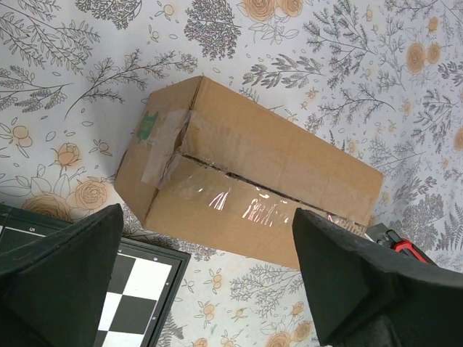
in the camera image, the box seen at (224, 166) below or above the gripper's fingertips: Above.
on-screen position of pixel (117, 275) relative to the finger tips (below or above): Below.
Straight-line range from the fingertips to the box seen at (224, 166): 0.044 m.
